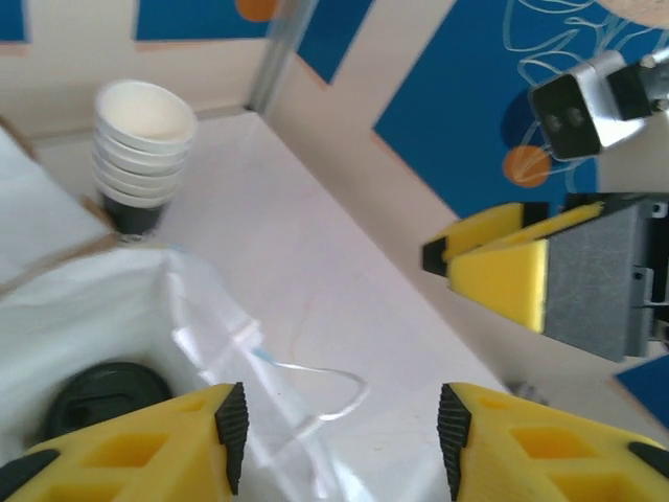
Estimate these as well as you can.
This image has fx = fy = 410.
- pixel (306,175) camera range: 30 inches
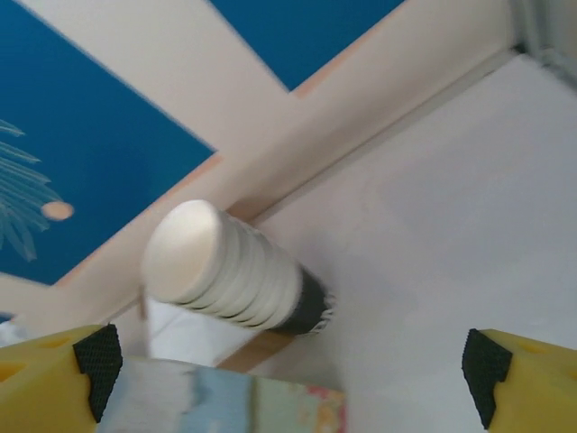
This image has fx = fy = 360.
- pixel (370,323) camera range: 15 inches
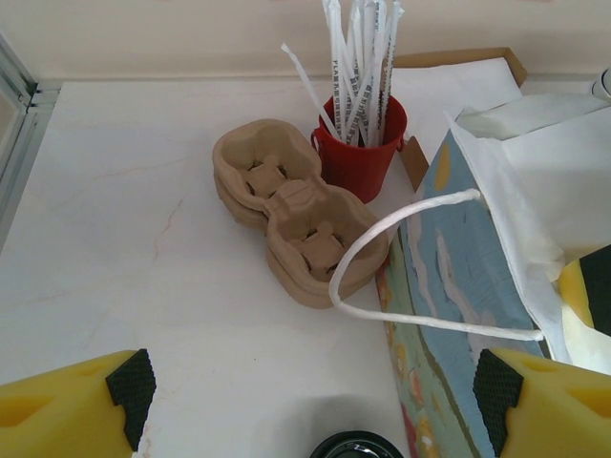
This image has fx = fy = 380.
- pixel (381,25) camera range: 15 inches
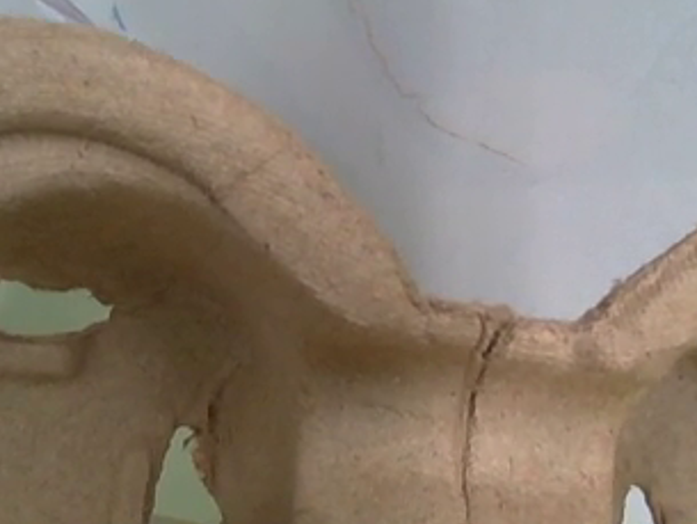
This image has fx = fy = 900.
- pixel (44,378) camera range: 5 inches
